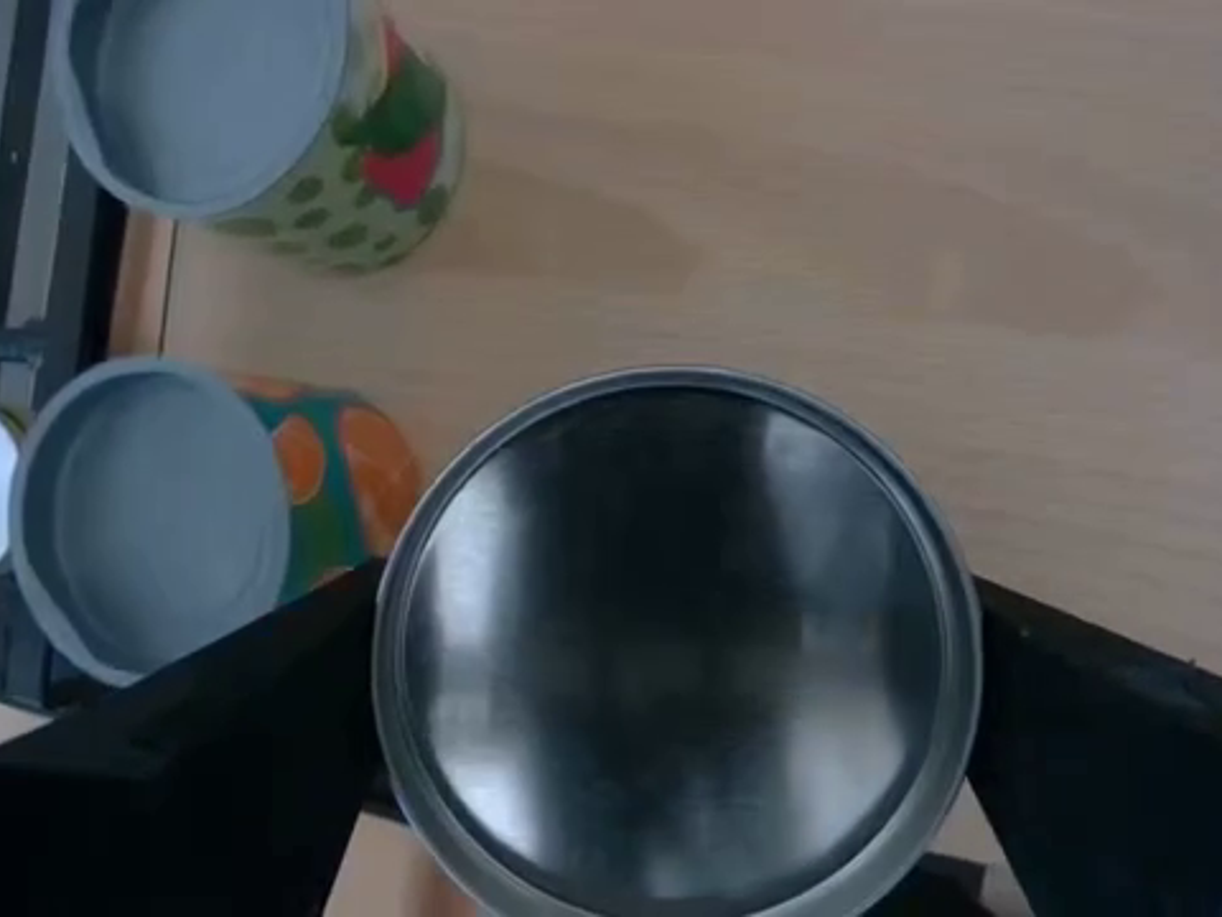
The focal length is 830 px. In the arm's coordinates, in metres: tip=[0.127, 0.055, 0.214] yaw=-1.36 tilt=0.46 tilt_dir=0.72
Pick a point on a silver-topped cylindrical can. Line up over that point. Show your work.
Silver-topped cylindrical can: at (673, 612)
Spot straight below the gripper: (680, 609)
Error right in the picture ≈ 0.003 m
Error up in the picture ≈ 0.003 m
Picture right, in the arm's axes = (cos(yaw), sin(yaw)) = (cos(-1.36), sin(-1.36)) = (0.209, -0.978)
Picture up, in the arm's axes = (-sin(yaw), cos(yaw)) = (0.978, 0.209)
Move = error right * picture right + error up * picture up = 0.003 * (0.209, -0.978) + 0.003 * (0.978, 0.209) = (0.004, -0.002) m
Target = tip + move = (0.127, 0.055) + (0.004, -0.002) = (0.131, 0.053) m
Length of the move = sqrt(0.004^2 + (-0.002)^2) = 0.004 m
Lined up before the move (within 0.02 m)? 0.004 < 0.02, so yes
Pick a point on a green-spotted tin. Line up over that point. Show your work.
Green-spotted tin: at (202, 92)
Spot straight below the gripper: (680, 609)
Error right in the picture ≈ -0.094 m
Error up in the picture ≈ 0.094 m
Picture right, in the arm's axes = (cos(yaw), sin(yaw)) = (cos(-1.36), sin(-1.36)) = (0.209, -0.978)
Picture up, in the arm's axes = (-sin(yaw), cos(yaw)) = (0.978, 0.209)
Move = error right * picture right + error up * picture up = -0.094 * (0.209, -0.978) + 0.094 * (0.978, 0.209) = (0.072, 0.112) m
Target = tip + move = (0.127, 0.055) + (0.072, 0.112) = (0.199, 0.167) m
Length of the move = sqrt(0.072^2 + 0.112^2) = 0.133 m
Lined up before the move (within 0.02 m)? 0.133 >= 0.02, so no
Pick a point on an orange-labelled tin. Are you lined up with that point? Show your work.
Orange-labelled tin: at (154, 520)
Spot straight below the gripper: (680, 609)
Error right in the picture ≈ -0.108 m
Error up in the picture ≈ 0.012 m
Picture right, in the arm's axes = (cos(yaw), sin(yaw)) = (cos(-1.36), sin(-1.36)) = (0.209, -0.978)
Picture up, in the arm's axes = (-sin(yaw), cos(yaw)) = (0.978, 0.209)
Move = error right * picture right + error up * picture up = -0.108 * (0.209, -0.978) + 0.012 * (0.978, 0.209) = (-0.011, 0.108) m
Target = tip + move = (0.127, 0.055) + (-0.011, 0.108) = (0.116, 0.163) m
Length of the move = sqrt((-0.011)^2 + 0.108^2) = 0.109 m
Lined up (within 0.02 m)? 0.109 >= 0.02, so no
